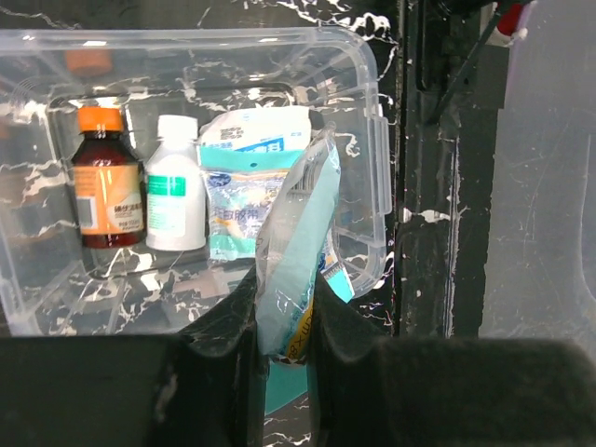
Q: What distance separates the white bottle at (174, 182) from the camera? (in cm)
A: About 27 cm.
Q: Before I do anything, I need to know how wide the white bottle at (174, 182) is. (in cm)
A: Something like 4 cm.
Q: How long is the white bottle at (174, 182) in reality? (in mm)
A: I'd put the white bottle at (174, 182) at 100 mm.
